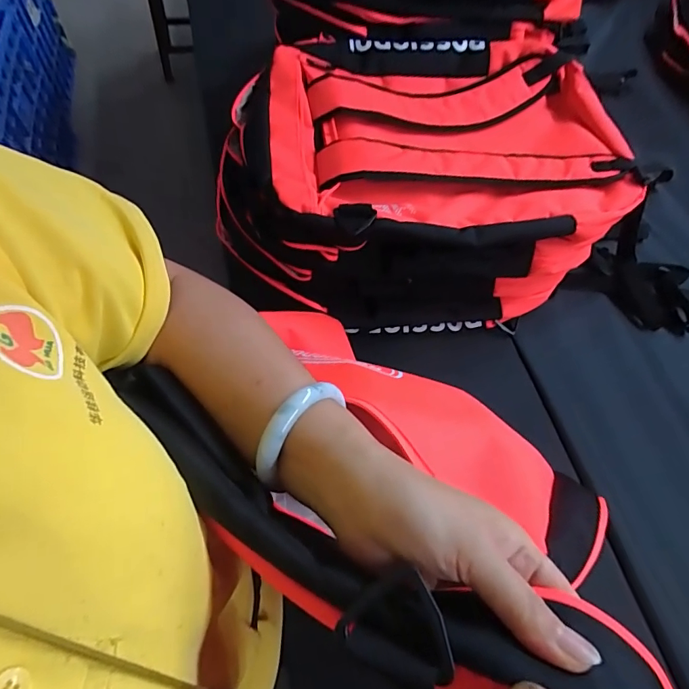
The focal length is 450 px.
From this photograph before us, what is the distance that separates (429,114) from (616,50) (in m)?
0.796

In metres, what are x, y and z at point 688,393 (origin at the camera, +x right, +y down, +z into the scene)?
(0.537, 0.077, 0.697)

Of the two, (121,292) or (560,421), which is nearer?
(121,292)

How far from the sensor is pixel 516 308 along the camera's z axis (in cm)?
67.7

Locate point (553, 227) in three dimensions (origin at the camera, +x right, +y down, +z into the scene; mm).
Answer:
(256, -144, 549)

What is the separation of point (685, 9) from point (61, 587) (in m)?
1.500

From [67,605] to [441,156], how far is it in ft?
2.054

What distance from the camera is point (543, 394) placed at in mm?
739

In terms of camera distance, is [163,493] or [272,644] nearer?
[163,493]

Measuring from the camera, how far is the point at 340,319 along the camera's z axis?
63.9 cm

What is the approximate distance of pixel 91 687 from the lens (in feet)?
0.532

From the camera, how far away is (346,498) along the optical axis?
8.89 inches

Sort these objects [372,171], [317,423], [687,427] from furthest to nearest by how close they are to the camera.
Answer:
[687,427]
[372,171]
[317,423]

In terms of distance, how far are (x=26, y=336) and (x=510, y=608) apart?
0.238 metres

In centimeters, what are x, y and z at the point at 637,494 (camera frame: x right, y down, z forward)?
(46.8, 24.0, 71.5)

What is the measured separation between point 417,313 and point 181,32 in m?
2.285

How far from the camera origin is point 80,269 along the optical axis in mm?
227

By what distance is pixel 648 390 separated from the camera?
2.348ft

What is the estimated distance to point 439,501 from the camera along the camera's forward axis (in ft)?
0.704

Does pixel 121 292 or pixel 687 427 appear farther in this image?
pixel 687 427

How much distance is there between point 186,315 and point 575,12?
0.920 metres

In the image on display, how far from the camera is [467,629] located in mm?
192

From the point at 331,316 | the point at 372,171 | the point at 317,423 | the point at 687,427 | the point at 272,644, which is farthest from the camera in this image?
the point at 687,427
